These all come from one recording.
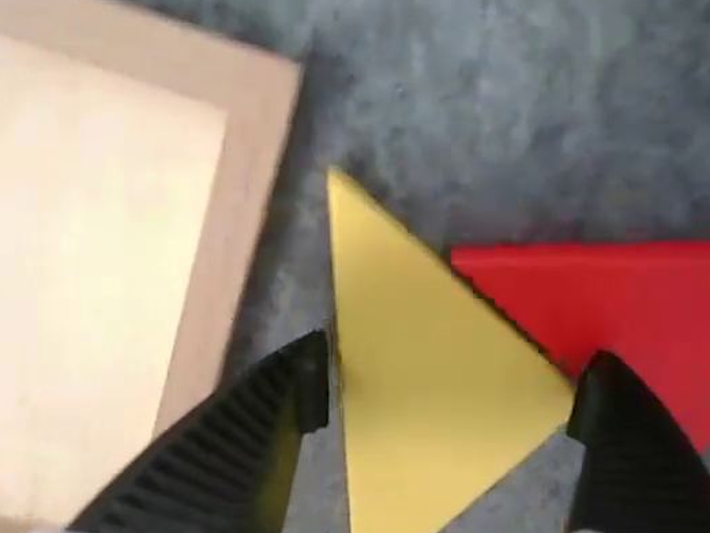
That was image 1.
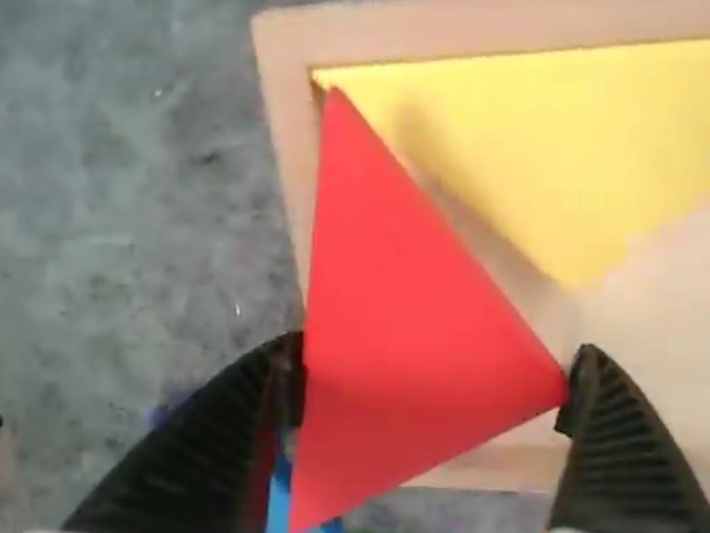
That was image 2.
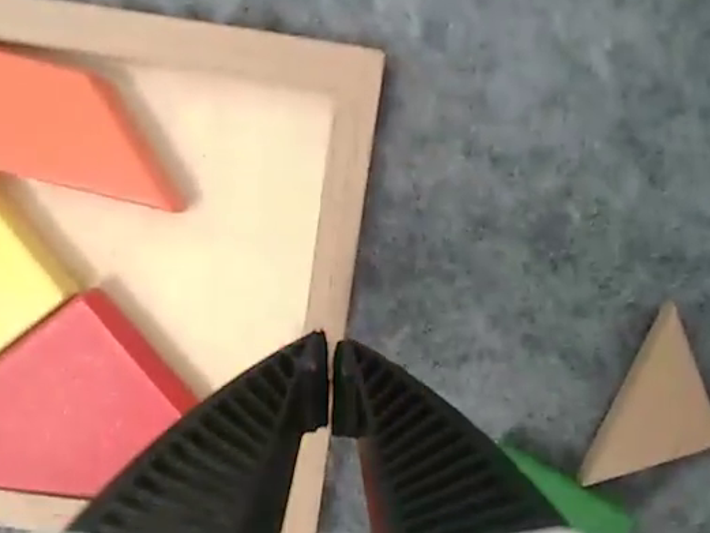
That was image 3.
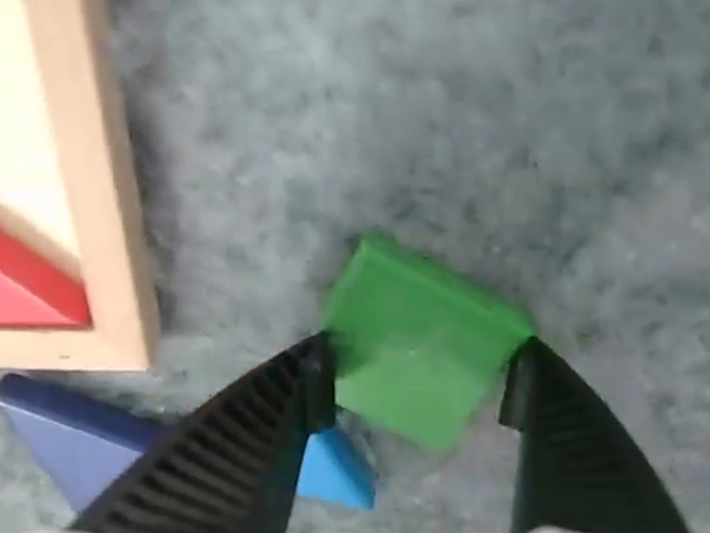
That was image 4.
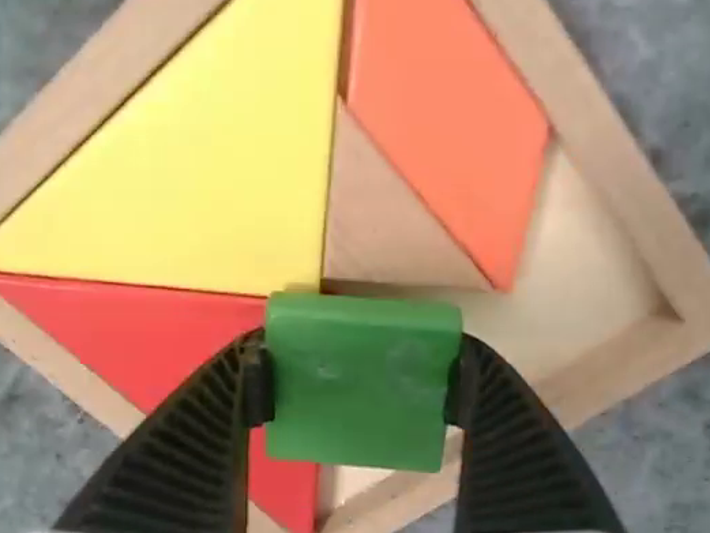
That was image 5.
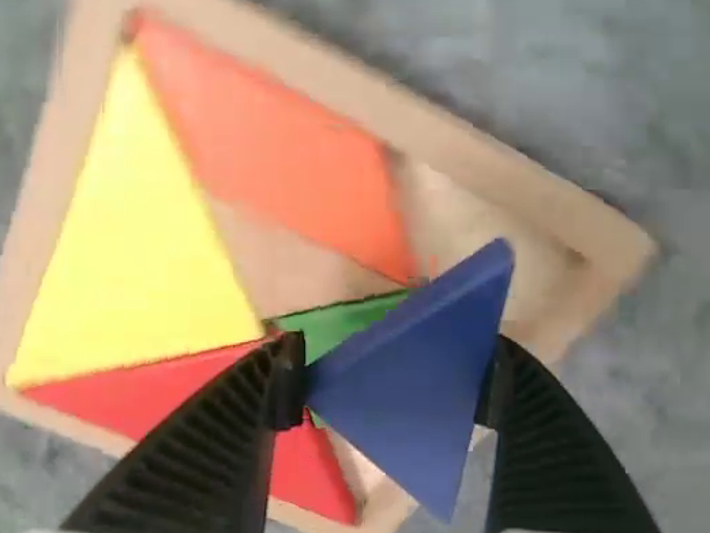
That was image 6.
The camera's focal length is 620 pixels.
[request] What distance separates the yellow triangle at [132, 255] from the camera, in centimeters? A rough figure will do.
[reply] 15 centimeters.
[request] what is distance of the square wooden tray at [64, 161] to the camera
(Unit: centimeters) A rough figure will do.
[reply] 13 centimeters.
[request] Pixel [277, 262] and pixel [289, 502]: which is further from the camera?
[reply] Pixel [289, 502].
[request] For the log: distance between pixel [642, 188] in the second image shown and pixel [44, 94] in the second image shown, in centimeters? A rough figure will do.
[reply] 12 centimeters.
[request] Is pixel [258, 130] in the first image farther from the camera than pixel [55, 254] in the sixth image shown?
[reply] No.
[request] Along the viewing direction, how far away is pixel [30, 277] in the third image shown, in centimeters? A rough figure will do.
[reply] 14 centimeters.
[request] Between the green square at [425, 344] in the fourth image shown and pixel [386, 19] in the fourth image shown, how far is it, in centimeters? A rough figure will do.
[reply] 6 centimeters.
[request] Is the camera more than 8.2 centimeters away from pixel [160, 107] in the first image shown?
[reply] Yes.
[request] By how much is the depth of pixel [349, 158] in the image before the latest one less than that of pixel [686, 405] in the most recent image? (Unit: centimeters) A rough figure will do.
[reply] 6 centimeters.
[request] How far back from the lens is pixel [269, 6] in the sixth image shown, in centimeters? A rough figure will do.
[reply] 13 centimeters.
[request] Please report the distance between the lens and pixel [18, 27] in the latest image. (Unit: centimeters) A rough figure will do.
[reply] 13 centimeters.
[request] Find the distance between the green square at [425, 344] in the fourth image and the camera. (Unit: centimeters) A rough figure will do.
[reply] 13 centimeters.
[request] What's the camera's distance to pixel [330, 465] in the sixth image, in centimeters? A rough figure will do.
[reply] 18 centimeters.
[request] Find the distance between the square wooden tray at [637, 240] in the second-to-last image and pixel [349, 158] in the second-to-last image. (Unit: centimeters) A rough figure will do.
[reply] 6 centimeters.
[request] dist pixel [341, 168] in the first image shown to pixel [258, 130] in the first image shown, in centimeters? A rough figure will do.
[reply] 2 centimeters.
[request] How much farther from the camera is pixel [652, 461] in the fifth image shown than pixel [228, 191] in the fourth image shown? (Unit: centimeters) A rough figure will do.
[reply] 5 centimeters.
